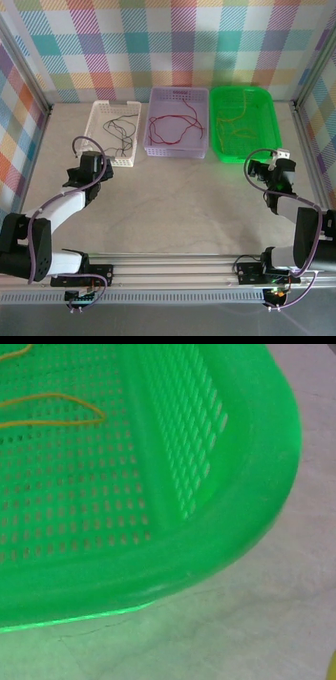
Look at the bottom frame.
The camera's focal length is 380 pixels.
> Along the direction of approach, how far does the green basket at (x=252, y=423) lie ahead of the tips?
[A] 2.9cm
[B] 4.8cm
B
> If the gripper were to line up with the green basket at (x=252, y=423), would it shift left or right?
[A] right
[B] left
A
